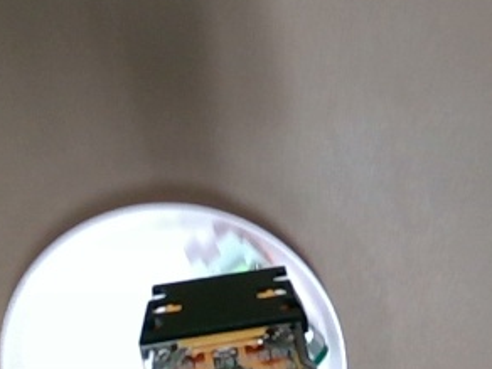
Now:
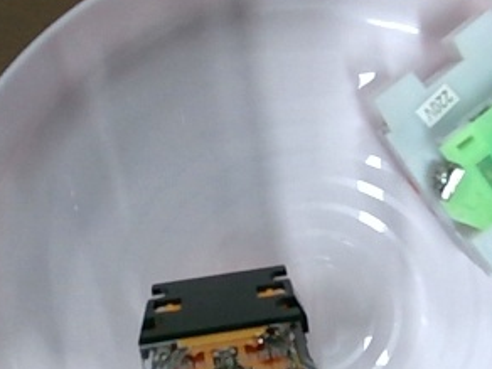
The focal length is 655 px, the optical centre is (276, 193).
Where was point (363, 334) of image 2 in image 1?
hidden
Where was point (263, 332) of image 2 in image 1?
moved
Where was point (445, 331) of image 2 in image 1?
hidden
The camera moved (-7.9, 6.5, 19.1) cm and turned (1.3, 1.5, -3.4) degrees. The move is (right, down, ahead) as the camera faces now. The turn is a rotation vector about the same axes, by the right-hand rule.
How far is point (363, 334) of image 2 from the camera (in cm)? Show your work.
Match in image 1: hidden, so can't triangulate
Estimated depth ≈ 16.8 cm
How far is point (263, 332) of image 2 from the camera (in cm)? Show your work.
Match in image 1: it moved, so can't triangulate
Estimated depth ≈ 13.5 cm
